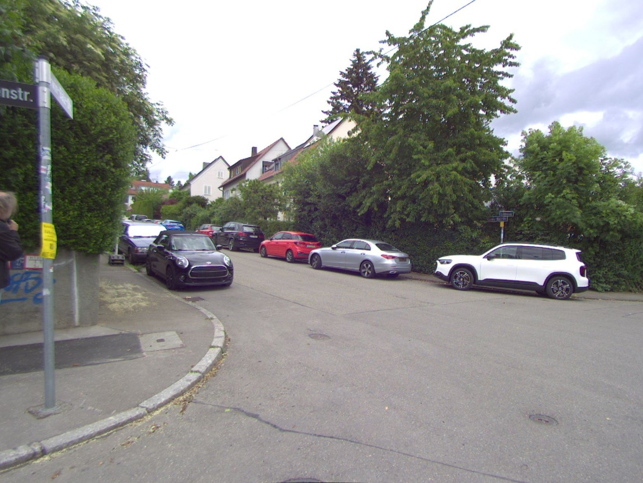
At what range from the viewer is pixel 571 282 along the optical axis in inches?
484

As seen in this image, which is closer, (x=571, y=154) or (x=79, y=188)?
(x=79, y=188)

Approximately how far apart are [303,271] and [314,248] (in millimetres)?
2229

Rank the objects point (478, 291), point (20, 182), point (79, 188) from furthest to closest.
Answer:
point (478, 291)
point (79, 188)
point (20, 182)

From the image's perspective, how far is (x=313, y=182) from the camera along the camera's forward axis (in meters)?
25.0

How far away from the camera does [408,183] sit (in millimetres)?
17803

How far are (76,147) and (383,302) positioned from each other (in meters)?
6.86

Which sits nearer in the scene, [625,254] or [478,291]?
[478,291]

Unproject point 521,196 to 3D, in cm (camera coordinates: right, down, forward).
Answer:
(804, -175, 1595)

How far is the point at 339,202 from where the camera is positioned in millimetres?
20339

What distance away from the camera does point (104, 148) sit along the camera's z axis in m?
5.93

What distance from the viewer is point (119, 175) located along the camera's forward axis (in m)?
6.14

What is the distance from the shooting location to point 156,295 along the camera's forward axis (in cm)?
888

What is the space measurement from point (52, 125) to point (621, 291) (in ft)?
59.5

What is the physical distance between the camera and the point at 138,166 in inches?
396

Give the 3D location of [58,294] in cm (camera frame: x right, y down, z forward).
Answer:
(-385, 75, 577)

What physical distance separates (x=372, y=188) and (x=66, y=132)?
48.5 feet

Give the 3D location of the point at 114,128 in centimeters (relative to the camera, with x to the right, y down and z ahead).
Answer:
(-319, -167, 610)

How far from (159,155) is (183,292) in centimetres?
320

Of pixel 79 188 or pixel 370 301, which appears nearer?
pixel 79 188

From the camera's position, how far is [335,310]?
7.93 metres

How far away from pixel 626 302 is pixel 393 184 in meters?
9.29

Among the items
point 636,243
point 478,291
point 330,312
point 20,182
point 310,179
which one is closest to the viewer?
point 20,182
